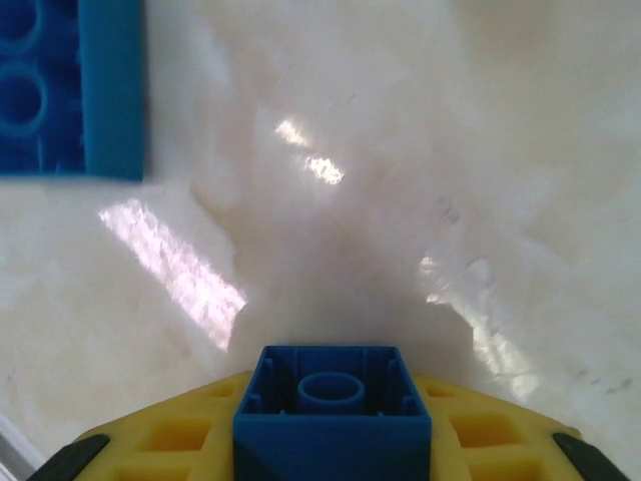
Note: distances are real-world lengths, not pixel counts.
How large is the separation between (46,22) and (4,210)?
0.173 ft

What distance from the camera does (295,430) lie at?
0.063 metres

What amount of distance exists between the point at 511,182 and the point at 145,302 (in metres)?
0.095

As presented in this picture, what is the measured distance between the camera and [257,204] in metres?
0.097

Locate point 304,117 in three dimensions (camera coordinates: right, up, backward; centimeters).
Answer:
(-0.4, 3.1, -9.5)

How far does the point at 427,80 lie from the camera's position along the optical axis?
9.1 centimetres

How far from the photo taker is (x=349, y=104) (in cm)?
9.4

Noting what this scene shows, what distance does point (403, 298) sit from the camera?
9.6 cm

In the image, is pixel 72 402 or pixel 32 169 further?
pixel 72 402

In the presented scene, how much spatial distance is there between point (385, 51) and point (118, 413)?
11.5 centimetres

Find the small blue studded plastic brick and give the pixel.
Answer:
(333, 396)

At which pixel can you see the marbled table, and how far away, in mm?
(421, 181), 93 mm

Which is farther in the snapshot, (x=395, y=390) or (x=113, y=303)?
(x=113, y=303)

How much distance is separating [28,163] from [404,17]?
9.0 cm

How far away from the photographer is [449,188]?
9.3 cm

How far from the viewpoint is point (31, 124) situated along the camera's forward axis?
8.0 cm

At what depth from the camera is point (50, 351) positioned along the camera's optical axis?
0.106 metres

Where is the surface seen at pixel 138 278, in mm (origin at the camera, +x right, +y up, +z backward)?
(-47, -9, -102)
